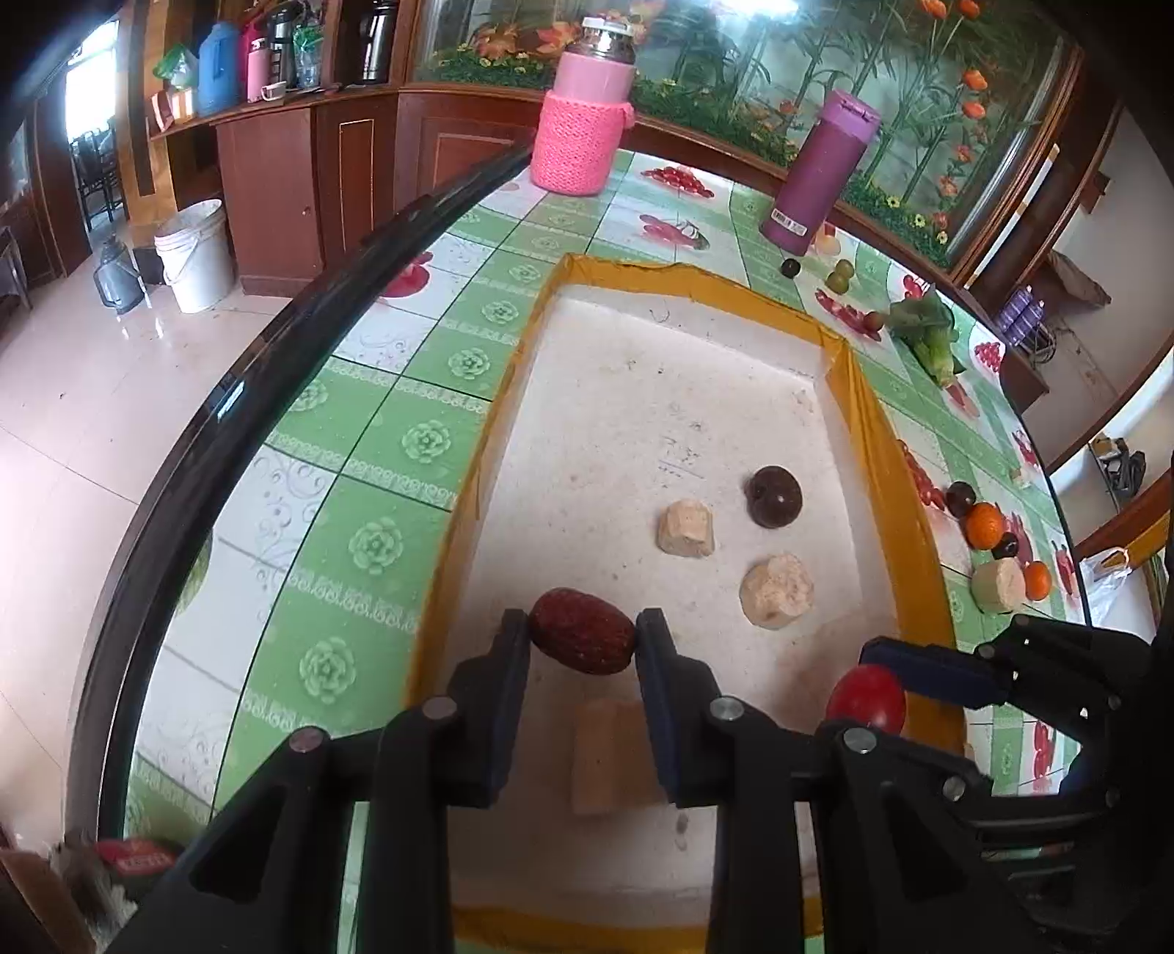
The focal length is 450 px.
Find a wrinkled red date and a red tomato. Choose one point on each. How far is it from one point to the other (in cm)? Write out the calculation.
Wrinkled red date: pixel (580, 630), depth ≈ 11.2 cm
Red tomato: pixel (870, 697), depth ≈ 10.8 cm
Offset across the image ≈ 9.3 cm
Depth offset = 11.2 − 10.8 = 0.4 cm
Total distance = √(offset across the image² + depth offset²) = √(9.3² + 0.4²) = 9.3 cm
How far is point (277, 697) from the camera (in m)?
0.114
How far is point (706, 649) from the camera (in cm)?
15.9
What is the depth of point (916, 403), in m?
0.316
